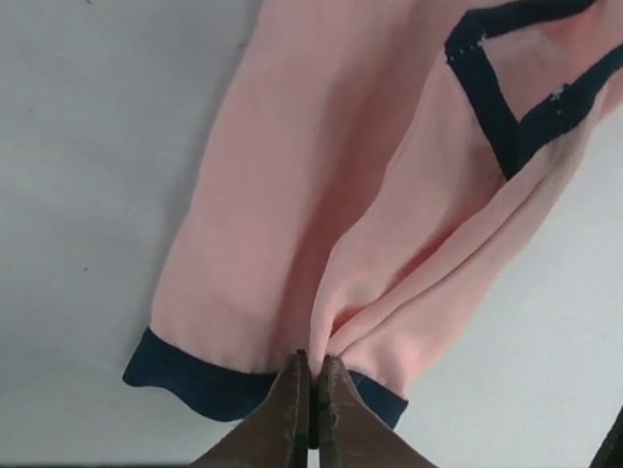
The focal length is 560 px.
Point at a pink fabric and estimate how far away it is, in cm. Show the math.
Pixel: (353, 226)
Opposite edges: (229, 91), (544, 216)
Span in pixels = √((544 − 229)² + (216 − 91)²) = 339 px
Real span ≈ 9.3 cm
Depth = focal length × real span / span in pixels = 560 × 9.3 / 339 = 15.4 cm
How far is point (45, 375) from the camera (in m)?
0.153
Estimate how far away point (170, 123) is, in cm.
14.9
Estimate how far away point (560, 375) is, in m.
0.219
